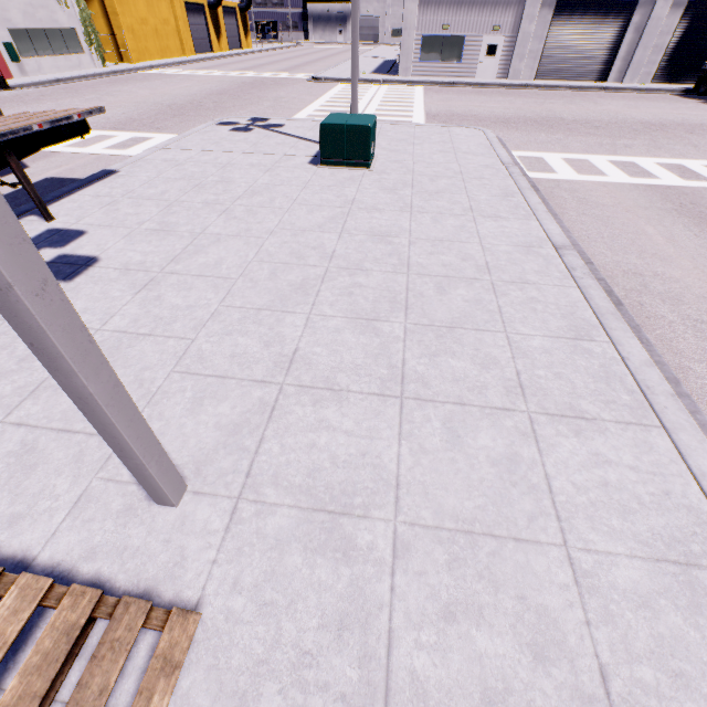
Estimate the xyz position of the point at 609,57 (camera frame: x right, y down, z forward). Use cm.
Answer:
(1804, -2085, 2494)

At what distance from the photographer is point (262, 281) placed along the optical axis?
522 centimetres

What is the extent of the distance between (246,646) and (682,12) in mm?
38393

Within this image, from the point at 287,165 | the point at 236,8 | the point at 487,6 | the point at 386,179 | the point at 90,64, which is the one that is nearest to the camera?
the point at 386,179

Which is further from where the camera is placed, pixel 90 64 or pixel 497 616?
pixel 90 64

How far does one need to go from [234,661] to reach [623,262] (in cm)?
780

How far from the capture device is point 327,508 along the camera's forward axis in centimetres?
277

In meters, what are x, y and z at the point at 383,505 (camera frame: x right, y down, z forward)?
(0.24, 1.20, 2.80)

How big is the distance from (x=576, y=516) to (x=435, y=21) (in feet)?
109

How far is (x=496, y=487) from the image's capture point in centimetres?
292

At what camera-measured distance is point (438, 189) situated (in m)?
8.27

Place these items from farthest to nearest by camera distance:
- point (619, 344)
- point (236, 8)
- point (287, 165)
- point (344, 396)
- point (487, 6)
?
point (236, 8), point (487, 6), point (287, 165), point (619, 344), point (344, 396)

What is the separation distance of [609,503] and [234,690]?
2940 millimetres

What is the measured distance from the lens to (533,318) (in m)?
4.63

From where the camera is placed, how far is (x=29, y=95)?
1941cm

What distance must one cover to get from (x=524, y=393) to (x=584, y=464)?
842mm

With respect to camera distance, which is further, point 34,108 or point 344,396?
point 34,108

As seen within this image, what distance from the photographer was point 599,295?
5.01 meters

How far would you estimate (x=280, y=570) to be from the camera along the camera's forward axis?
246 cm

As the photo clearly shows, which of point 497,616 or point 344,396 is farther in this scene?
point 344,396

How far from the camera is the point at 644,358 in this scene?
406cm

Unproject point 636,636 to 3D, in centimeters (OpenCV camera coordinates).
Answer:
(177, 177, 221)

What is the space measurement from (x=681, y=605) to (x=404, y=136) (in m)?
13.5
